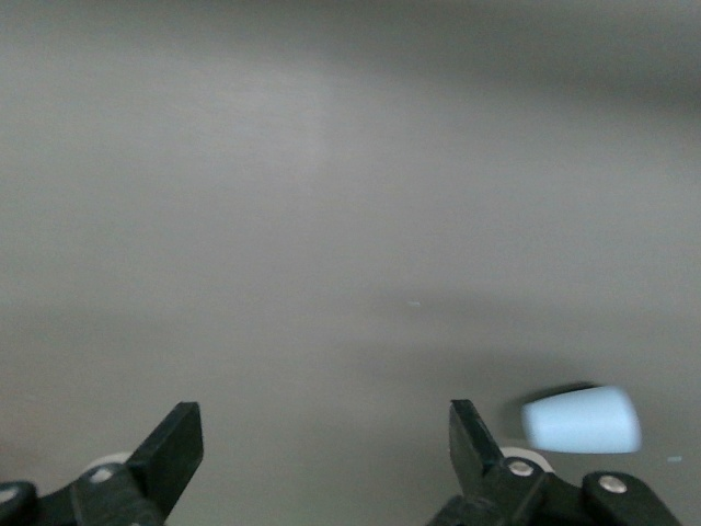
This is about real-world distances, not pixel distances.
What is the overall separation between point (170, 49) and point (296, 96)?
0.524ft

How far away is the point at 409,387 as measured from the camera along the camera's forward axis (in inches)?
22.25

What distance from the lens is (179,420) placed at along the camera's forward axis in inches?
5.33

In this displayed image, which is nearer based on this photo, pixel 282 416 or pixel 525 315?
pixel 525 315

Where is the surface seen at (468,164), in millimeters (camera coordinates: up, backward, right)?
(124, -511, 138)

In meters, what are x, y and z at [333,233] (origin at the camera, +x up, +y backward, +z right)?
(0.042, -0.533, -0.026)

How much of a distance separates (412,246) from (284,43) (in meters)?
0.285

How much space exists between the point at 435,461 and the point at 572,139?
452mm

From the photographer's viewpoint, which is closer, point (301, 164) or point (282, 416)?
point (301, 164)

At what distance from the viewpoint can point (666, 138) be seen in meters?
0.495

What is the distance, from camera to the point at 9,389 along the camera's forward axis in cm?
59.2

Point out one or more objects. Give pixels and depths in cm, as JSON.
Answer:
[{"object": "cup", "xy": [581, 419], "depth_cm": 51.4}]

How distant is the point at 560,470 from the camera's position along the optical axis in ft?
1.901

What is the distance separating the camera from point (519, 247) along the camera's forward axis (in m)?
0.526

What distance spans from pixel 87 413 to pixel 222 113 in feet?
1.500

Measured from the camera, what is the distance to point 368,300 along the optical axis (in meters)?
0.546

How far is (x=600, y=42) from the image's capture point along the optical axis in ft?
1.576

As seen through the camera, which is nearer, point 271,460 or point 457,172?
point 457,172
